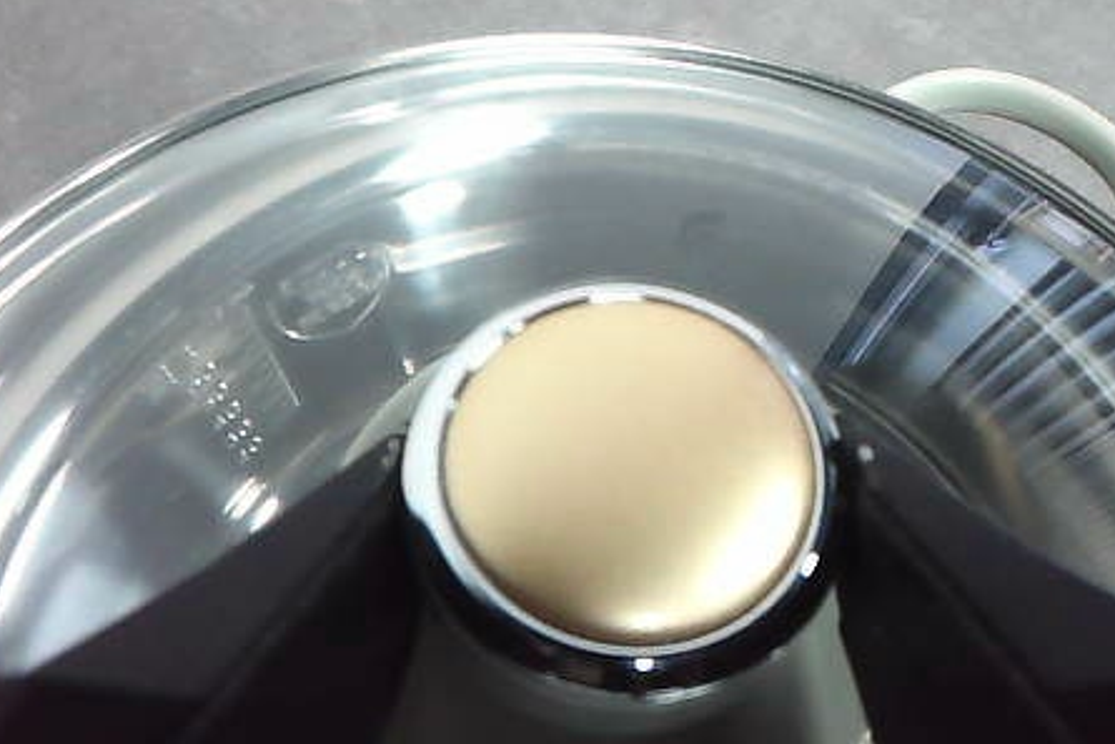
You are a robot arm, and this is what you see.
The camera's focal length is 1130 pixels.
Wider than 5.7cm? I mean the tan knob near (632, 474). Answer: No.
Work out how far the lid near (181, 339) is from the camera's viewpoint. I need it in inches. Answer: It's about 6.7in away.
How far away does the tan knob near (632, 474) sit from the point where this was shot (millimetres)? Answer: 105mm from the camera.
